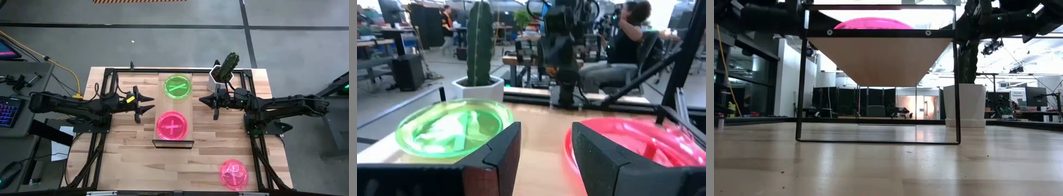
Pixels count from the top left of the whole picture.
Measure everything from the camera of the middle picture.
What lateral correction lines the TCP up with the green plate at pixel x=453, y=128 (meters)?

left: 0.135 m

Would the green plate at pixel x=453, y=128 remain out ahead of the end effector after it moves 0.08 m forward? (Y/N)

Y

